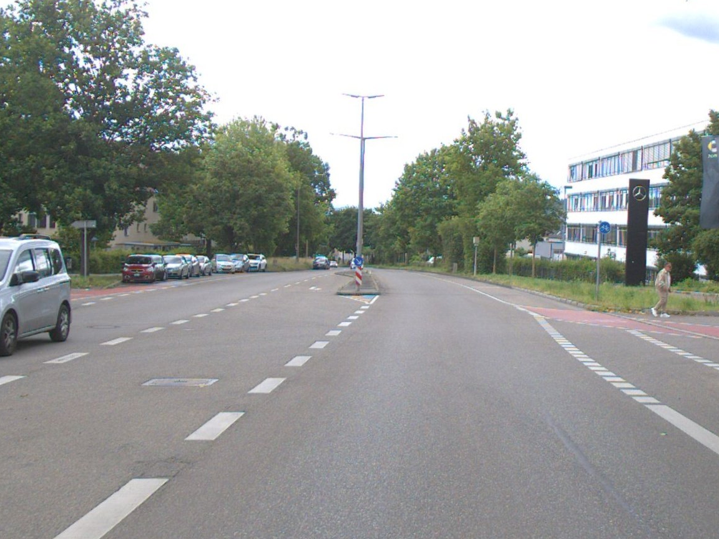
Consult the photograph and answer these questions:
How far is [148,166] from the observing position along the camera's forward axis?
2281 inches

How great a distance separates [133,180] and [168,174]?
8.44 feet

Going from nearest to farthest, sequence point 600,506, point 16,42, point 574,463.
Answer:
1. point 600,506
2. point 574,463
3. point 16,42

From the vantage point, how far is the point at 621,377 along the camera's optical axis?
1324 centimetres

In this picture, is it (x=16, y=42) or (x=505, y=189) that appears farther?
(x=505, y=189)

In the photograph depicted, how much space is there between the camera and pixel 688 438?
8491mm

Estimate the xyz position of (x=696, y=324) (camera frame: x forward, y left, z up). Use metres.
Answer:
(24.93, -8.54, -1.32)

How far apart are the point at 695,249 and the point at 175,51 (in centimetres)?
3167

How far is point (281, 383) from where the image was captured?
1246 cm

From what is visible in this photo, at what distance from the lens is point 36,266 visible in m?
17.5

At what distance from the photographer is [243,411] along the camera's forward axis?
10048 millimetres

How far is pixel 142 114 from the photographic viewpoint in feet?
186

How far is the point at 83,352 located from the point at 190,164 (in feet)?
145

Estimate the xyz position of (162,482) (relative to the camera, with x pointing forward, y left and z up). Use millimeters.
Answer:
(6967, 1324, -1371)

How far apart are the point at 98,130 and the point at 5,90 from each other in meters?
6.32

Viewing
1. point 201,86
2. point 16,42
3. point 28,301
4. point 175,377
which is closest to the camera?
point 175,377

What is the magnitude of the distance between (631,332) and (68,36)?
40706 millimetres

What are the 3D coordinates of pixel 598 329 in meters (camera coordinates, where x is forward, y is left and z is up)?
(23.47, -5.64, -1.35)

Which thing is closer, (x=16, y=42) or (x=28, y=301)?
(x=28, y=301)

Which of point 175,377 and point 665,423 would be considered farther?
point 175,377

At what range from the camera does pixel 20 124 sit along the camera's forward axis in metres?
55.6

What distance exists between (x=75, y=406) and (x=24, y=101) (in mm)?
49862

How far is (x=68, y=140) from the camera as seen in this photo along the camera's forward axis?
5798 centimetres
